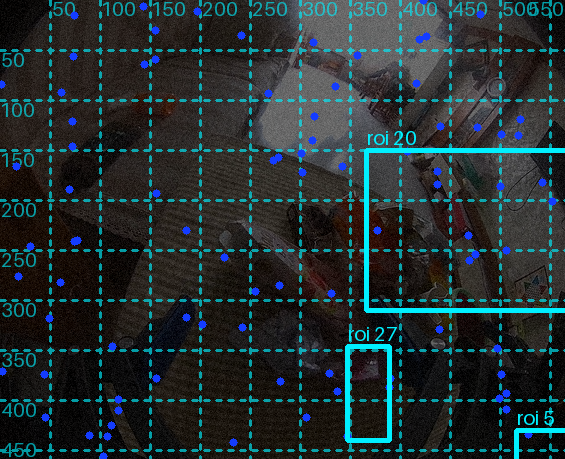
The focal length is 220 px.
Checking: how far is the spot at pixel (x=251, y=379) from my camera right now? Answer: ~174 millimetres
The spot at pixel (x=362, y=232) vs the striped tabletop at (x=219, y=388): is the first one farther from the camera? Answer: yes
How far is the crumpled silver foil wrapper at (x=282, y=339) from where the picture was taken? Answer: ~165 millimetres
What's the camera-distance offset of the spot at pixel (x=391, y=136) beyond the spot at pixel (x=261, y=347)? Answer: ~2038 millimetres
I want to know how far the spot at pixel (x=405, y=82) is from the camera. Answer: ~2053 millimetres
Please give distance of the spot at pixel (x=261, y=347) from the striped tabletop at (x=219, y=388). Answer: ~63 millimetres
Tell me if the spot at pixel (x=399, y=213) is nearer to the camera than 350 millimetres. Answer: yes
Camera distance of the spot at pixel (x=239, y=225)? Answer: ~170 millimetres
